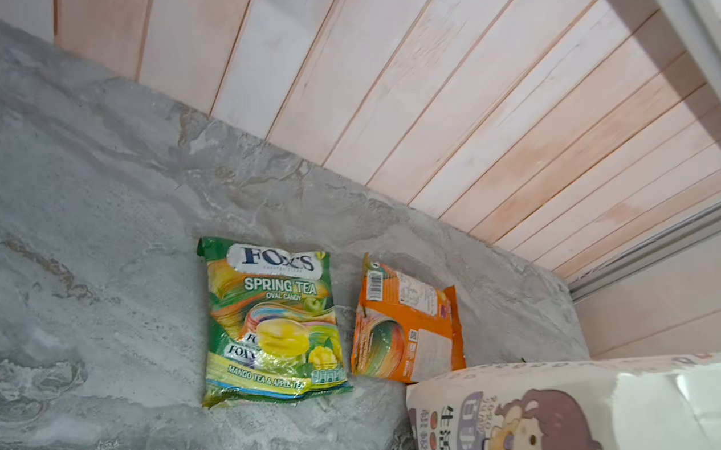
(1) So how far away from us is the orange pouch at (407, 327) in this picture? Measure in m. Leave out the unit.
Solution: 0.420
(2) Camera-to-point (17, 191) range? Measure in m. Leave out the unit.
Solution: 0.328
(3) How far is point (508, 129) from me, looking through this camera? Measure in m. Leave out the unit.
Solution: 0.499
(4) Where along the depth axis is point (86, 288), counting from the camera? Measure in m. Leave out the unit.
Solution: 0.314
